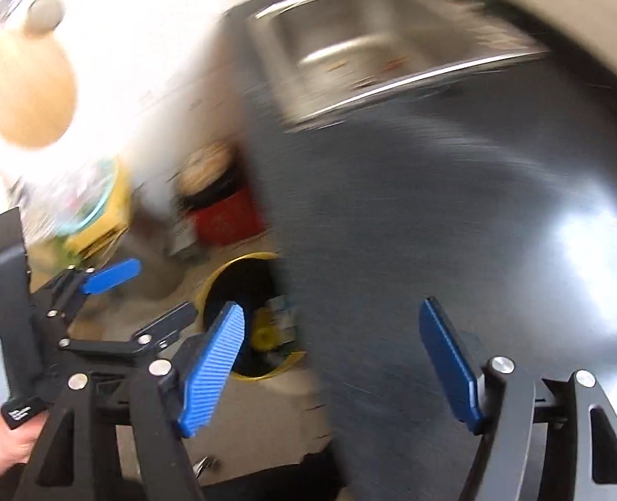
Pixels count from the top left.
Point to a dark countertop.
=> x=431, y=201
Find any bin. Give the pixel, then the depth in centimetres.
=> x=232, y=273, 63.3 centimetres
